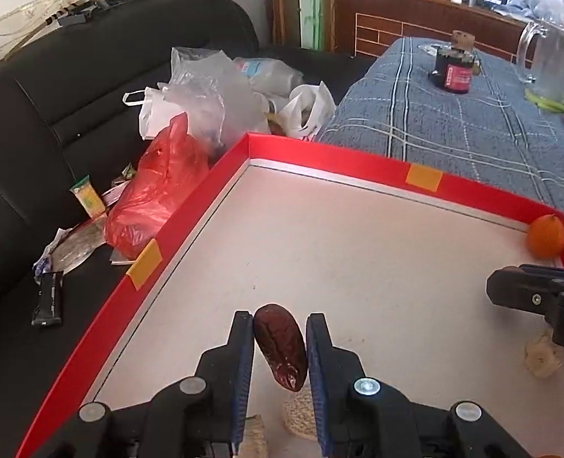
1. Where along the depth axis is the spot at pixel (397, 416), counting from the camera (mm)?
The camera is 62 mm from the spot at pixel (397, 416).
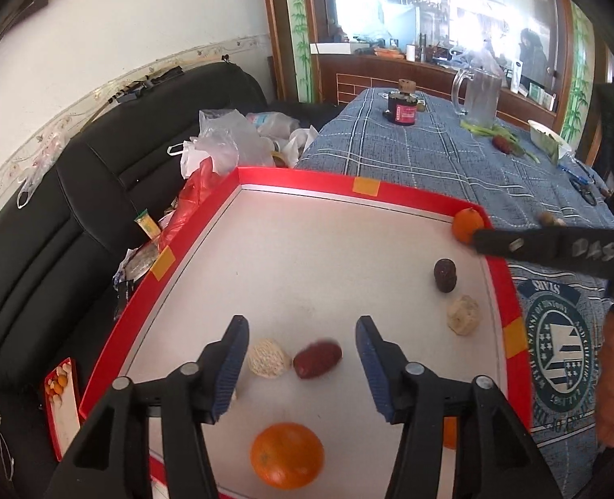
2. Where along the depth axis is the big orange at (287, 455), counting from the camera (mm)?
The camera is 77 mm from the big orange at (287, 455).
